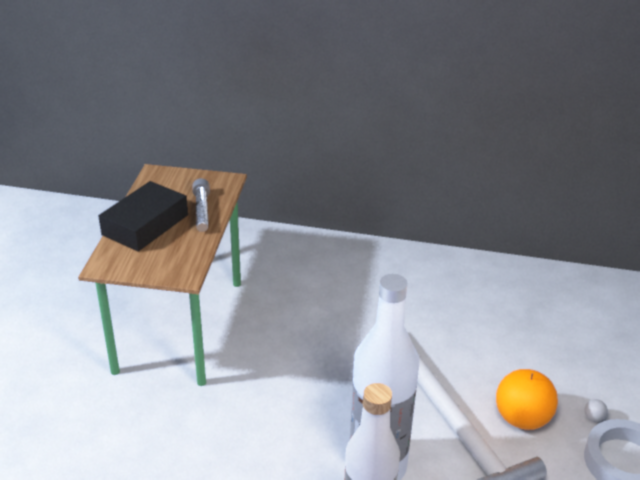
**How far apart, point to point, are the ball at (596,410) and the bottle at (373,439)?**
0.397 metres

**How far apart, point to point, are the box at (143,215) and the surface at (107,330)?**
0.168 metres

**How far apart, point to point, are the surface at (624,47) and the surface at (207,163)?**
0.695 metres

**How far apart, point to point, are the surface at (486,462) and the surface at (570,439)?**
0.138 metres

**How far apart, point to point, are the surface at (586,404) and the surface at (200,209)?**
0.590 metres

